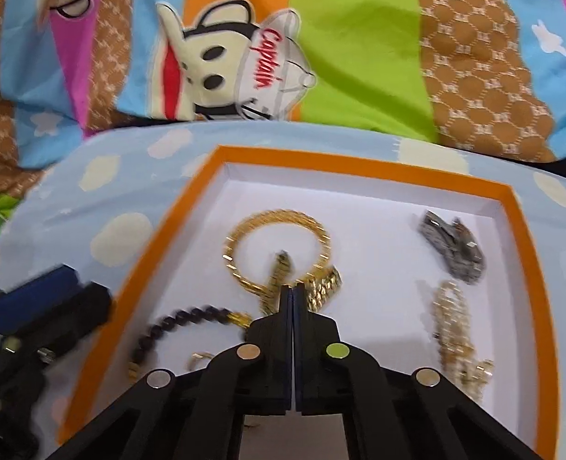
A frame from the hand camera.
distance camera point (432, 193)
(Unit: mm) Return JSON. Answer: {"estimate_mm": 168}
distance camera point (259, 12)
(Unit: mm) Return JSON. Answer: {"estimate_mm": 263}
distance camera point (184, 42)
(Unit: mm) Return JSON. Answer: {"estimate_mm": 267}
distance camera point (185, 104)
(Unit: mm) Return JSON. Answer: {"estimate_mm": 317}
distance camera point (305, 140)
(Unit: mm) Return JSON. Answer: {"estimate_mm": 230}
